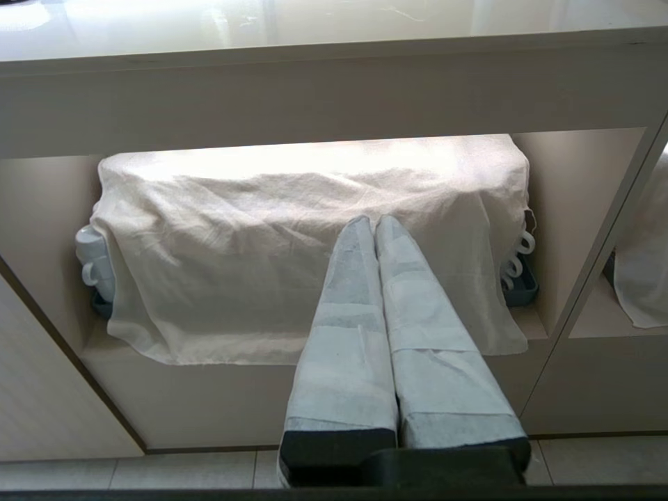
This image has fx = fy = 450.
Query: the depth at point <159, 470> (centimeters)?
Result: about 103.4 cm
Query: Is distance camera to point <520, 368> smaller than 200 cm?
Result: yes
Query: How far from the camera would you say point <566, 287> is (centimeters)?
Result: about 70.7 cm
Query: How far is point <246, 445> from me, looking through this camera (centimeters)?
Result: about 103.6 cm
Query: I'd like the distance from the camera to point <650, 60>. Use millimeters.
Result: about 447 mm
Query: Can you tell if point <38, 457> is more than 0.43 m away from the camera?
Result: yes
